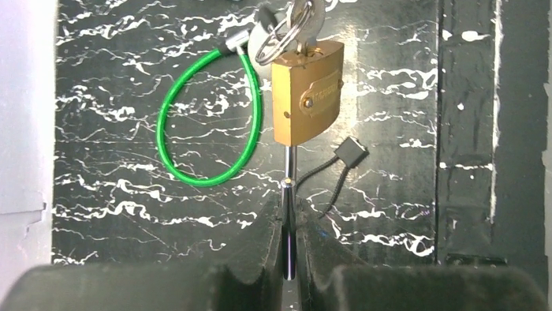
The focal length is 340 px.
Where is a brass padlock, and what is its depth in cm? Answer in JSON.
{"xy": [306, 74], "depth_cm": 9.8}
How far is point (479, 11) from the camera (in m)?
0.429
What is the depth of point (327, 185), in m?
0.488
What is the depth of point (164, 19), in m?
0.585
